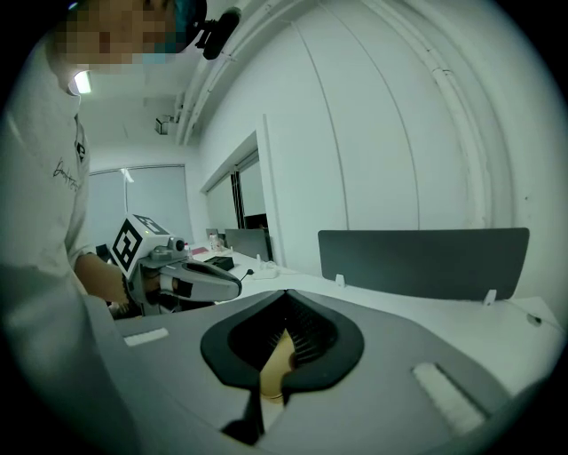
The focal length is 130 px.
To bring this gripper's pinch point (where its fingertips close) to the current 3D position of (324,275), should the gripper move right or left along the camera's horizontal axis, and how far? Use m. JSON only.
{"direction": "right", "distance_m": 0.187}

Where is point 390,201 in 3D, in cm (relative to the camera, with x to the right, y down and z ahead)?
(41.3, -9.2, 45.1)

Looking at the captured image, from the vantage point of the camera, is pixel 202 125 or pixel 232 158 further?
pixel 202 125

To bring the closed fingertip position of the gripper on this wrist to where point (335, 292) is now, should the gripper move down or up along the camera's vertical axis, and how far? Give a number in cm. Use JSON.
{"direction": "down", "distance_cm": 23.0}

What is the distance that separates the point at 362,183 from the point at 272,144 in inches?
25.52

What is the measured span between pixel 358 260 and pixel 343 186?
1.093 ft

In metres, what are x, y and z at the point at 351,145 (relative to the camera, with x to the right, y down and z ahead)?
(0.288, -0.352, 0.511)

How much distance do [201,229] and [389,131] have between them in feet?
9.63

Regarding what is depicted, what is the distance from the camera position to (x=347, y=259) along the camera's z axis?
1.636 feet

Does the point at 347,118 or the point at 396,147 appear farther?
the point at 347,118

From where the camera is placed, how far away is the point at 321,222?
68.7 cm

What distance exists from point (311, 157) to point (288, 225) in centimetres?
42.3

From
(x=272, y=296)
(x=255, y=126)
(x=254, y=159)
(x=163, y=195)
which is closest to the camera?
(x=272, y=296)

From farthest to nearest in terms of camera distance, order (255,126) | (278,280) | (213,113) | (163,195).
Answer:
(163,195)
(213,113)
(255,126)
(278,280)

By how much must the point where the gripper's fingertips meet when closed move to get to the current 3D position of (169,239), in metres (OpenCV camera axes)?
(-0.173, -0.030, 0.062)

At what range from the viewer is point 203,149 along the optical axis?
195.8 cm

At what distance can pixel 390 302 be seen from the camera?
1.179 ft

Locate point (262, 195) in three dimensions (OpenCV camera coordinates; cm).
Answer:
(-23.1, -28.5, 126.8)

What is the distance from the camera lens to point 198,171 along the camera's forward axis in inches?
91.03

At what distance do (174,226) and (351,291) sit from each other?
281.9 centimetres

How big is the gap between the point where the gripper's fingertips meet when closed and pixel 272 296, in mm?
12

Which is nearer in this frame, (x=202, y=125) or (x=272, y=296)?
(x=272, y=296)

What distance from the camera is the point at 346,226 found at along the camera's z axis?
1.961 ft

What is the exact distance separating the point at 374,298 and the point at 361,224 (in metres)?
0.31

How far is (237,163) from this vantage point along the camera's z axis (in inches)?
57.58

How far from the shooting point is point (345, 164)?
1.798ft

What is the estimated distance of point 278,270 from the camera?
31.17 inches
